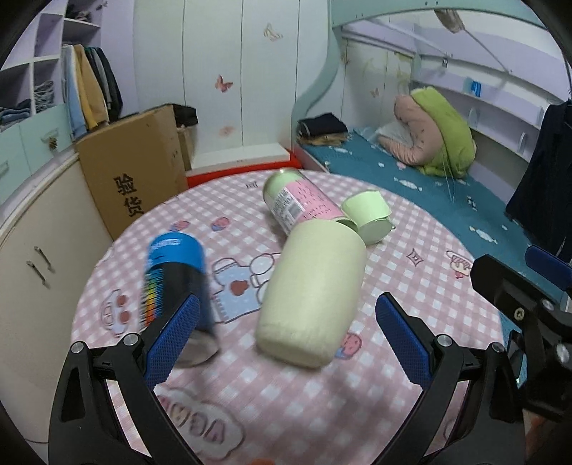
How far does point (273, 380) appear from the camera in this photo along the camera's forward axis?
0.15 meters

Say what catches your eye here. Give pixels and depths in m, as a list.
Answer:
- desk [321, 411]: 0.130 m
- large cream cup [314, 290]: 0.145 m
- blue can [174, 275]: 0.160 m

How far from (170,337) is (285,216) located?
0.19 metres

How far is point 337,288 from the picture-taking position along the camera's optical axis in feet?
0.49

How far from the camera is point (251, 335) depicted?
0.19 metres

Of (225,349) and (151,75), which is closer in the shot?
(225,349)

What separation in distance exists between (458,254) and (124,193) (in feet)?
3.82

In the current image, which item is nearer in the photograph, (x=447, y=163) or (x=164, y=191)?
(x=164, y=191)

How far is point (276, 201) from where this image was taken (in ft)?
0.89

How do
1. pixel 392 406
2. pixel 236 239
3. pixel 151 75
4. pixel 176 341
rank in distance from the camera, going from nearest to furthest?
pixel 176 341 < pixel 392 406 < pixel 236 239 < pixel 151 75

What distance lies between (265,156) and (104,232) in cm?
108.3

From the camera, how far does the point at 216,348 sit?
0.15 metres

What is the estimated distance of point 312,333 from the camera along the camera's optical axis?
0.13 m

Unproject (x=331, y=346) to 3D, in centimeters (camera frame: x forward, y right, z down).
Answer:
(13.0, 3.0, 7.5)

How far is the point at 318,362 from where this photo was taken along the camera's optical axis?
13.9 cm

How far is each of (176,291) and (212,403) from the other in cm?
9.9

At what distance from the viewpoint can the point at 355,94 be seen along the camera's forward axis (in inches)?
58.80

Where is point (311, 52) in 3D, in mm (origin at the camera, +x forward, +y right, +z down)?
(1208, 187, -1319)
